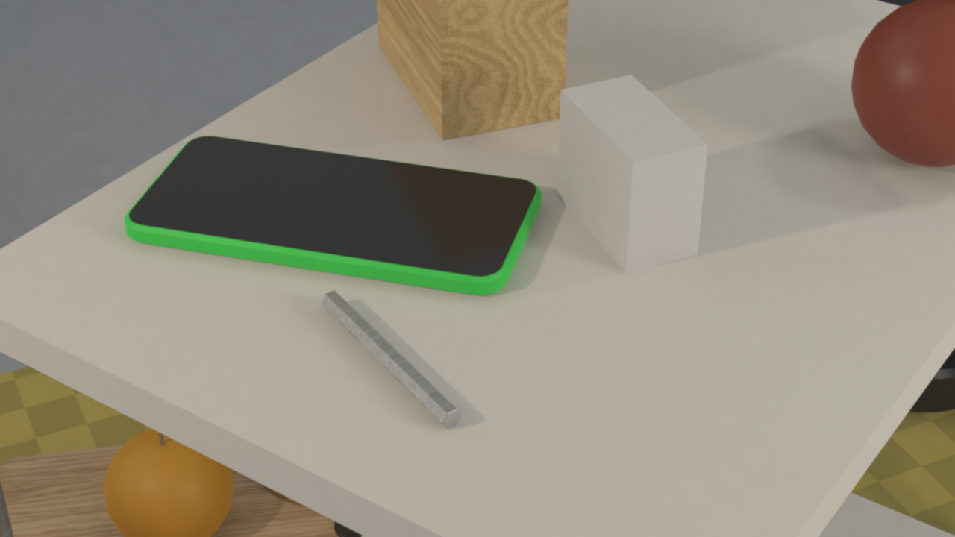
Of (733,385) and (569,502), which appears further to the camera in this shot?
(733,385)

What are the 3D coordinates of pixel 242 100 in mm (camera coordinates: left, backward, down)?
(403, -2716, -289)

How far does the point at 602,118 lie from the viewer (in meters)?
0.57

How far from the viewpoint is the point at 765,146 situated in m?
0.65

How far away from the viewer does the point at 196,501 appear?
87.2 centimetres

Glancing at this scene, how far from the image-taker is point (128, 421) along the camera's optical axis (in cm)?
100.3

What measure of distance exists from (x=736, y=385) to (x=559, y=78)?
0.610 ft

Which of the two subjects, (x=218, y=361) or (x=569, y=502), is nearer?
(x=569, y=502)

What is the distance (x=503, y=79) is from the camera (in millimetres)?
646

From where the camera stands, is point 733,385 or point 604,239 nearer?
point 733,385

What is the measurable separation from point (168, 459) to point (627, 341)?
0.41 metres

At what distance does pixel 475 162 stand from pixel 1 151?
6.877 ft

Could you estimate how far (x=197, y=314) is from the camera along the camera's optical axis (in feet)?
1.82

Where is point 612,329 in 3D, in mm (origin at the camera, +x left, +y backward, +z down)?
(-47, -545, 21)

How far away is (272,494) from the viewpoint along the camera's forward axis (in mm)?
945

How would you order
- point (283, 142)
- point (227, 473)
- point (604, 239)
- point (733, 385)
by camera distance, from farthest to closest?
point (227, 473) → point (283, 142) → point (604, 239) → point (733, 385)

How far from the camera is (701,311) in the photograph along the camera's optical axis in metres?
0.55

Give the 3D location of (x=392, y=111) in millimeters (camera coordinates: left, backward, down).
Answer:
(36, -673, -67)

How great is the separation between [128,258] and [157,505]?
31.7 cm

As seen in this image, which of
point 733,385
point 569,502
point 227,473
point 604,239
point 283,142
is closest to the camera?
point 569,502

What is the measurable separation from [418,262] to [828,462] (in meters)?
0.16

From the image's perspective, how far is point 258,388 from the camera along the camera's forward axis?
1.706 feet

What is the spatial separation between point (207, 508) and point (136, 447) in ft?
0.17
